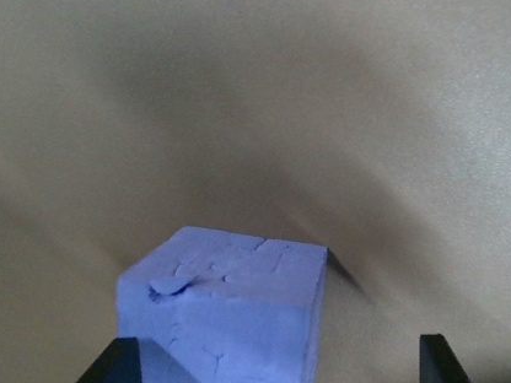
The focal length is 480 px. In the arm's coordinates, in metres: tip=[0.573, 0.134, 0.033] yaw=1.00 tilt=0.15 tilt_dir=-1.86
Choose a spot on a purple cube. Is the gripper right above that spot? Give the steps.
Purple cube: pixel (225, 346)
Spot straight below the gripper: (281, 341)
Offset right in the image ≈ -0.011 m
Offset up in the image ≈ 0.012 m
Image right, in the arm's axes = (cos(yaw), sin(yaw)) = (cos(1.00), sin(1.00)) = (0.540, 0.841)
Image up, in the arm's axes = (-sin(yaw), cos(yaw)) = (-0.841, 0.540)
Move = offset right × image right + offset up × image up = -0.011 × (0.540, 0.841) + 0.012 × (-0.841, 0.540) = (-0.016, -0.003) m
New position = tip + move = (0.573, 0.134) + (-0.016, -0.003) = (0.557, 0.131) m
Distance to move = √((-0.016)² + (-0.003)²) = 0.016 m
Lined up (within 0.02 m)? 0.016 < 0.02, so yes
